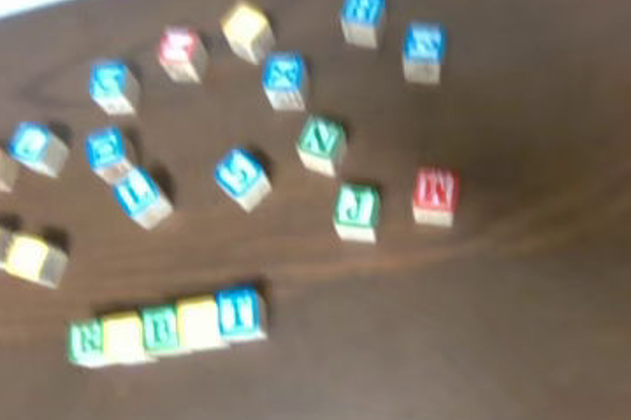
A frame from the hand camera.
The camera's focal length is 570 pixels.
Would a 3 cm slot accommodate the blue cube at (241, 174) widthwise? Yes or no?
Answer: No.
depth of the blue cube at (241, 174)
[centimeters] Answer in a sentence.
Answer: The camera depth at the blue cube at (241, 174) is 45.2 cm.
How far does the yellow block at (197, 311) sit from the green block at (159, 318) (centimeters)? Answer in a sentence.
Answer: Between the green block at (159, 318) and the yellow block at (197, 311), the distance is 3.1 cm.
Tell me the distance between the blue cube at (241, 174) and the small green-faced wooden cube at (357, 199). [centimeters] Answer in a sentence.
Answer: As the crow flies, the blue cube at (241, 174) to the small green-faced wooden cube at (357, 199) is 9.6 cm.
